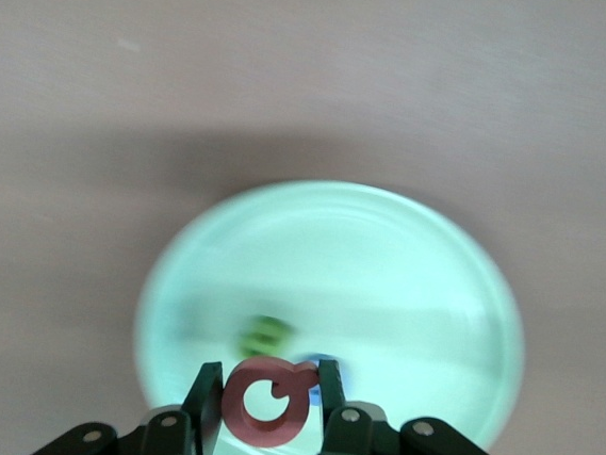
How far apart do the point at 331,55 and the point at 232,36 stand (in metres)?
0.051

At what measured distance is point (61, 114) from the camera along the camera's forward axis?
0.221 meters

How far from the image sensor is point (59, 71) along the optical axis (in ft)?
0.709

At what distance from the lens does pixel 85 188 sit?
23.0 centimetres

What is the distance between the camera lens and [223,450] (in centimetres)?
24.6

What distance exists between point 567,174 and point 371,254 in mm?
108

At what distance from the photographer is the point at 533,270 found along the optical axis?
226 millimetres

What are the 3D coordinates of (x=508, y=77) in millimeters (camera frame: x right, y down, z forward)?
(101, -74, 204)

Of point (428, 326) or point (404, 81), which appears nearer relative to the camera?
point (404, 81)

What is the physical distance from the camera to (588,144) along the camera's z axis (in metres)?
0.209

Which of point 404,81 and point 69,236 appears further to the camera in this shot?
point 69,236

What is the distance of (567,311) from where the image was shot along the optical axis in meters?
0.231

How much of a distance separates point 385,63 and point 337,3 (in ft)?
0.121

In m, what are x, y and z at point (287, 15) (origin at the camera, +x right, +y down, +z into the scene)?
(-0.008, -0.105, 0.204)

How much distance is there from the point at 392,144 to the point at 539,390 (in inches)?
6.72

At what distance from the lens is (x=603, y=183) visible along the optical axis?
213mm

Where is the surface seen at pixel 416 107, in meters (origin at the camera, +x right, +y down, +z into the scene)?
(0.058, -0.061, 0.210)

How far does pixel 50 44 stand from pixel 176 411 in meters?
0.202

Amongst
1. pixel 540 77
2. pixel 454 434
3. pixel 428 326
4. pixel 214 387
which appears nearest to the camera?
pixel 454 434

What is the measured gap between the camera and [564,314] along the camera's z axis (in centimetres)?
23.1

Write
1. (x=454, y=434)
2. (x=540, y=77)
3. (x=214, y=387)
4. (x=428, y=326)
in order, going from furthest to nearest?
(x=428, y=326) > (x=540, y=77) > (x=214, y=387) > (x=454, y=434)

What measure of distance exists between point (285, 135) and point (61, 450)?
16.5 cm

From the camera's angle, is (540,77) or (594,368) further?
(594,368)
